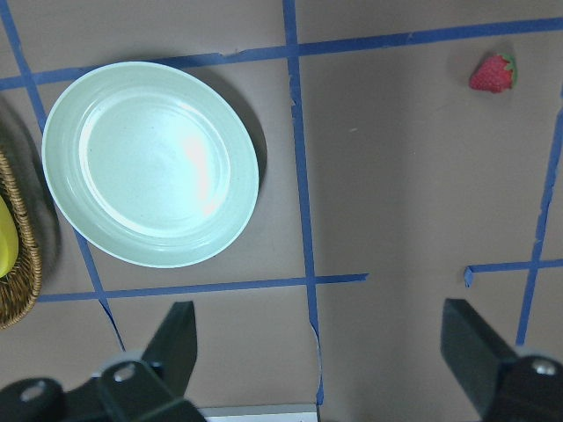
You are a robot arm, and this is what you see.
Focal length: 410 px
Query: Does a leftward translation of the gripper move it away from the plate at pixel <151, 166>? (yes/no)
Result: no
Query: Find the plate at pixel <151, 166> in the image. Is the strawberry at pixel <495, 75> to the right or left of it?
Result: right
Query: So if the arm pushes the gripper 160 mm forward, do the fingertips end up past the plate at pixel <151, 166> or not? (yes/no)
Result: no
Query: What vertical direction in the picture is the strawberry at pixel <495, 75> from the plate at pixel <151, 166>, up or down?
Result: up
